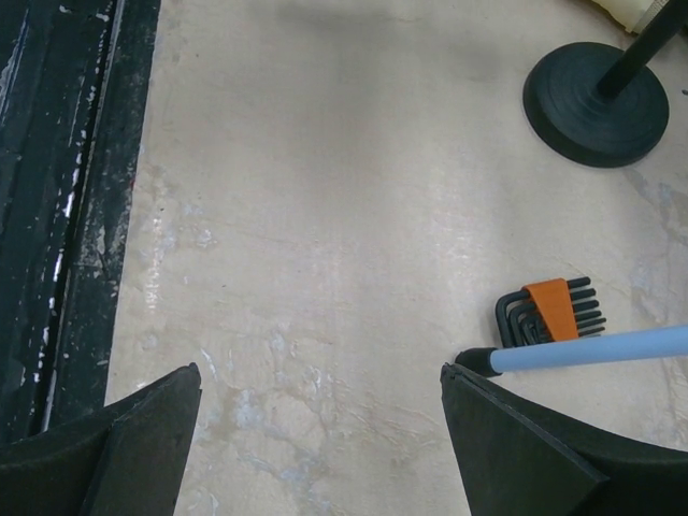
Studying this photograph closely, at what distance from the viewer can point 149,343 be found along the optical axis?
0.29 meters

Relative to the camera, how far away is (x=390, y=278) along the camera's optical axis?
31.5 cm

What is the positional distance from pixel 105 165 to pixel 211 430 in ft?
0.66

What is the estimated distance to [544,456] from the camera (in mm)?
80

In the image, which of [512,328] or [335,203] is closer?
[512,328]

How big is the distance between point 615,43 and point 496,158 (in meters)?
0.16

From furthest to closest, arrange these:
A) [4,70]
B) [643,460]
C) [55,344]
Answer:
[4,70] → [55,344] → [643,460]

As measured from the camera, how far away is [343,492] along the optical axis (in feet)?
0.88

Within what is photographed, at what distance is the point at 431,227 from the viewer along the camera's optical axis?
0.33 meters

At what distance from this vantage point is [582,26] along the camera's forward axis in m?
0.41

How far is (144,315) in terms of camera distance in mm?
294

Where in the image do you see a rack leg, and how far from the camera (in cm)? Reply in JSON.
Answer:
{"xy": [616, 344], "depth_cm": 22.4}

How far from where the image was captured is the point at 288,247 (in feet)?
1.04

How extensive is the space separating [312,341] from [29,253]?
0.20 metres

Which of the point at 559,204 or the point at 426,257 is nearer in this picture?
the point at 426,257

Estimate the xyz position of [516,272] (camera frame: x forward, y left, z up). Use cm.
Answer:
(32.4, -11.8, -1.0)

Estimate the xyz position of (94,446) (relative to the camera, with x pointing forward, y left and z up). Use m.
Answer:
(0.078, 0.043, -0.032)

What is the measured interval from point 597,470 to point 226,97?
13.82 inches
